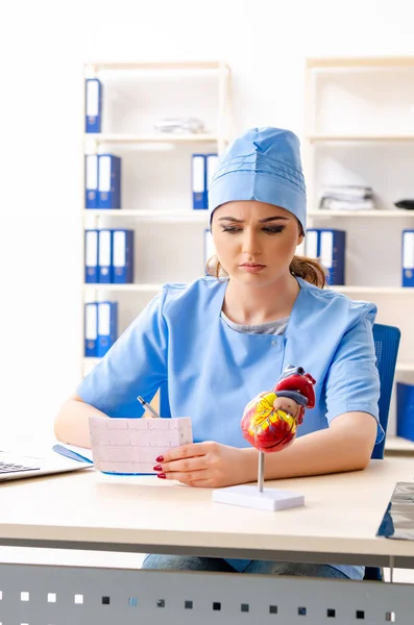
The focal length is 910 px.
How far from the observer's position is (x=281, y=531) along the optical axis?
42.0 inches

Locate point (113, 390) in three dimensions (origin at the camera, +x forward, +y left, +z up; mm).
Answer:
(1795, 186, -154)

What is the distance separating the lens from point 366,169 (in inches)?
179

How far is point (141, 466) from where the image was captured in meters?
1.38

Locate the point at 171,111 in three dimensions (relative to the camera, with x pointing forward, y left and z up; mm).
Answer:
(4668, 183, 1034)

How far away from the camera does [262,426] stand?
1229 mm

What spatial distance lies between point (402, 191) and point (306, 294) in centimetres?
292

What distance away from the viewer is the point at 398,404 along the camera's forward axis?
4.44 meters

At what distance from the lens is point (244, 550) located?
1.06 metres

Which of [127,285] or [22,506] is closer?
[22,506]

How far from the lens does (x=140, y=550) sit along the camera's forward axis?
1092 mm

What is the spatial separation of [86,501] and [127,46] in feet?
12.5

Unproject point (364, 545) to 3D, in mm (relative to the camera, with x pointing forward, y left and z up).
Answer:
(1031, -179, -265)

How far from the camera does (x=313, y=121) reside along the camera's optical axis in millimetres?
4488

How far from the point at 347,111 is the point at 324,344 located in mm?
3113

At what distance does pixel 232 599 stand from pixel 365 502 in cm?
25

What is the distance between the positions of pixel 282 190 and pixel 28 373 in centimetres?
337

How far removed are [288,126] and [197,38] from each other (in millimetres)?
659

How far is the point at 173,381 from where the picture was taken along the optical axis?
1755 mm

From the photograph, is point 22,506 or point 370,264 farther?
point 370,264
